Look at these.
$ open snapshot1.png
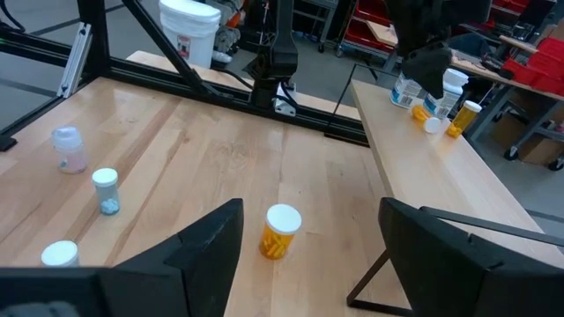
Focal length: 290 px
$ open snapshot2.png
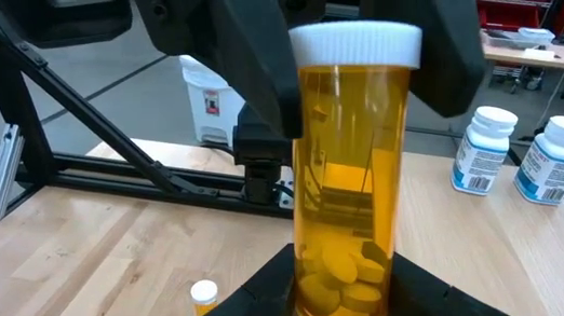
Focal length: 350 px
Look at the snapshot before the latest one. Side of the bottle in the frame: left.
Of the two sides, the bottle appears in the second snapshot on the right.
